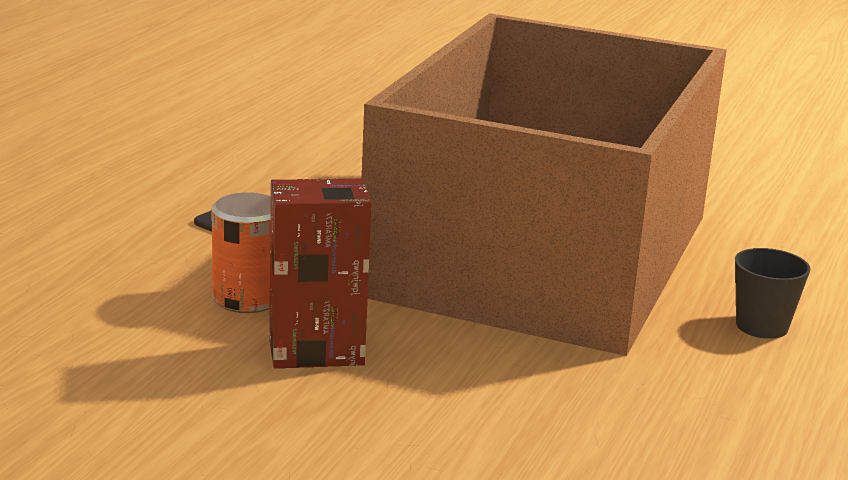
What's the z-distance of the can at pixel [241, 252] from the camera? Write numbers in words. Answer: One hundred fifty centimetres
Distance between the can at pixel [241, 252] and pixel [535, 119] please
Write numbers in words. Answer: Fifty-one centimetres
If I'm looking through this camera, how far away is pixel [556, 289]? Write numbers in words. Answer: One hundred forty-nine centimetres
When you look at this picture and think about how far things are from the camera, which would you say is nearer, pixel [535, 119] or the cup at pixel [768, 290]? Answer: The cup at pixel [768, 290]
From this vantage point, how far off is the box at pixel [319, 272]? Write numbers in words. Answer: One hundred thirty-nine centimetres
What's the distance to pixel [713, 49] from the camera position? Write numbers in words. Answer: One hundred seventy-four centimetres
